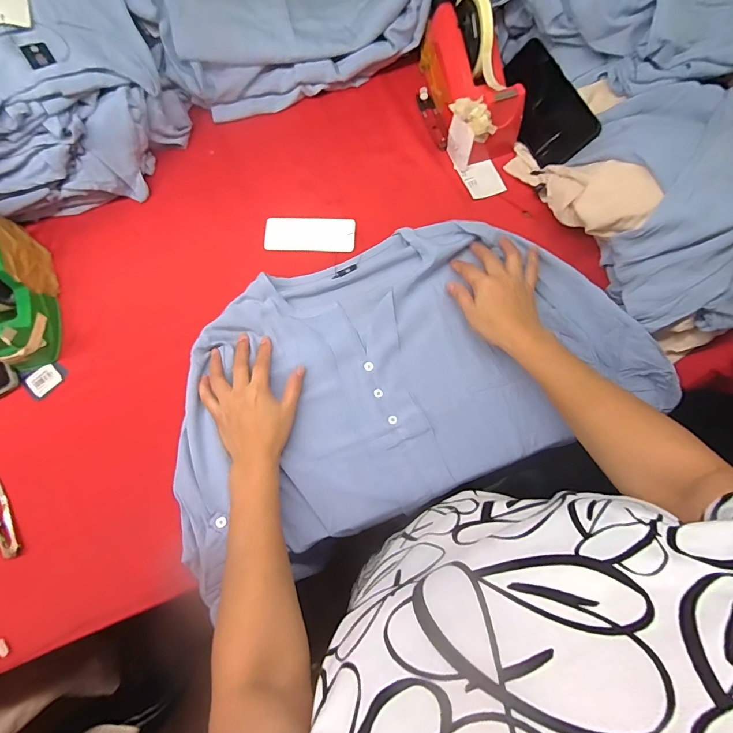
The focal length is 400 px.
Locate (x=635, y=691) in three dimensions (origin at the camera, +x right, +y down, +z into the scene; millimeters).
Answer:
(117, 141, 172)

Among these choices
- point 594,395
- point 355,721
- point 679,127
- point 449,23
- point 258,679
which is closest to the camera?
point 355,721

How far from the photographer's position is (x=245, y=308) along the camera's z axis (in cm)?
50.2

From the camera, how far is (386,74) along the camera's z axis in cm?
58.6

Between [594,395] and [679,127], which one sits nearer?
[594,395]

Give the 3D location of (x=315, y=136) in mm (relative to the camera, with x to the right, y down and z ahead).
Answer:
(-73, -329, 566)

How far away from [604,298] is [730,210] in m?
0.14

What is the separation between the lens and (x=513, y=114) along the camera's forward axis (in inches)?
19.65

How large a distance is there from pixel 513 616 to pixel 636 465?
22.6 cm

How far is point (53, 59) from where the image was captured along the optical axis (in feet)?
1.42

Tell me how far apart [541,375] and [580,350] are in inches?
4.05

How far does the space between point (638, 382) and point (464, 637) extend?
1.320ft

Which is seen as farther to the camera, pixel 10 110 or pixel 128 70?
pixel 128 70

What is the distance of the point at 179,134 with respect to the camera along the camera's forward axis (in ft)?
1.82

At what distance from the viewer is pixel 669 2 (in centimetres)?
45.8

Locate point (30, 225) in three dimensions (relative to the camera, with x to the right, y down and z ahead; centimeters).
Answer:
(-46.0, -19.3, 54.2)

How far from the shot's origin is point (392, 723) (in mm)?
189

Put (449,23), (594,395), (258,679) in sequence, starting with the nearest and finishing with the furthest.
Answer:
1. (258,679)
2. (594,395)
3. (449,23)

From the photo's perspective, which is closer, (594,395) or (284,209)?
(594,395)

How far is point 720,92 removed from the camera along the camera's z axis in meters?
0.48

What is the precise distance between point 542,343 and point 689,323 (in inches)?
7.47

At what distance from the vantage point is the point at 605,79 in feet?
1.67

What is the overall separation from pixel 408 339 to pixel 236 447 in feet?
0.79
